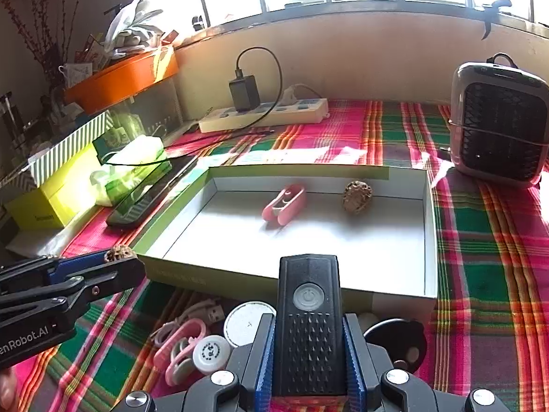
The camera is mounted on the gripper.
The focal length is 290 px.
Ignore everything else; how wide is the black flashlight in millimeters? about 26 millimetres
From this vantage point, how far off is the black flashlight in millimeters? about 109 millimetres
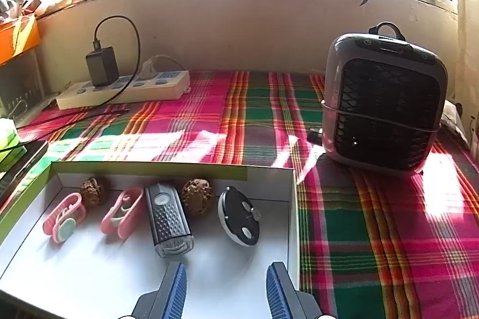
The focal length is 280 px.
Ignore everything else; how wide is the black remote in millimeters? about 26 millimetres
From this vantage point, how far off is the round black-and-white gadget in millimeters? about 194 millimetres
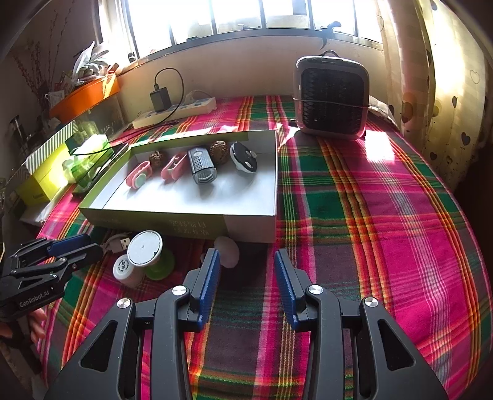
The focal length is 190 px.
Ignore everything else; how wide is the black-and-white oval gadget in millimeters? about 40 millimetres
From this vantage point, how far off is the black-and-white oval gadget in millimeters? about 214 millimetres
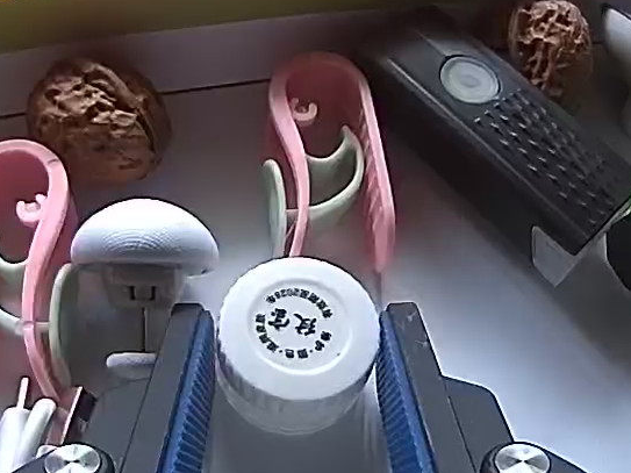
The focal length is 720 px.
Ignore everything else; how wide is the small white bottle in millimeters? about 26 millimetres
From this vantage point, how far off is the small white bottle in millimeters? about 108 millimetres
